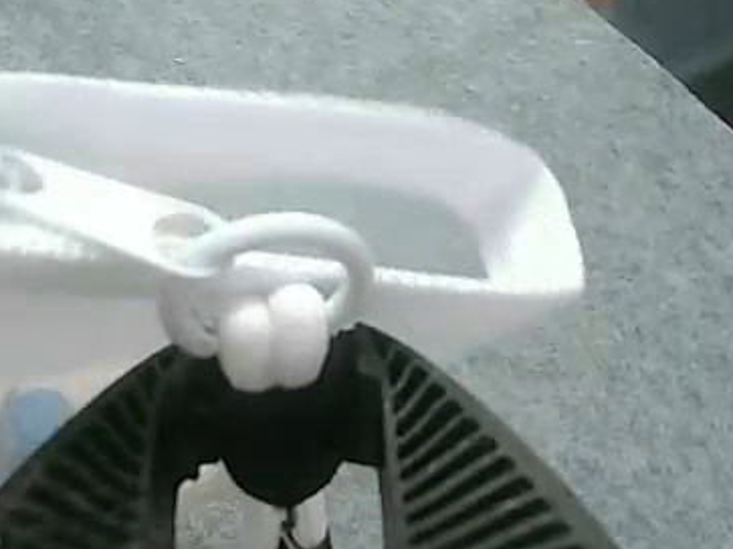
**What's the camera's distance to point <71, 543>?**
approximately 88mm

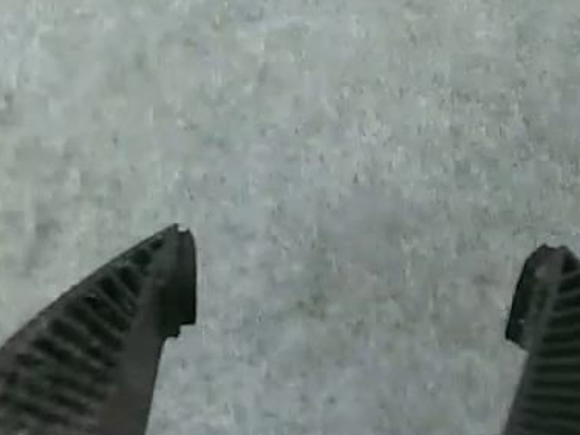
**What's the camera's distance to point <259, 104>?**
approximately 209mm

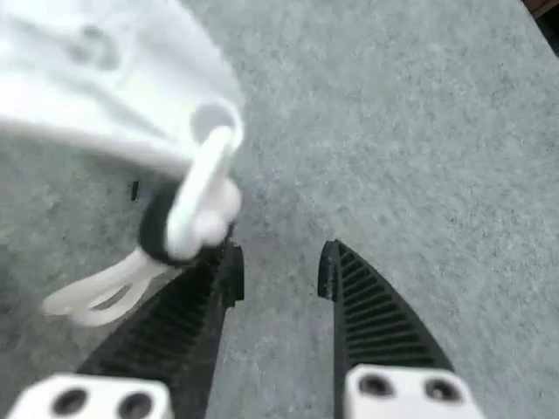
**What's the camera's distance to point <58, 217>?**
approximately 225mm

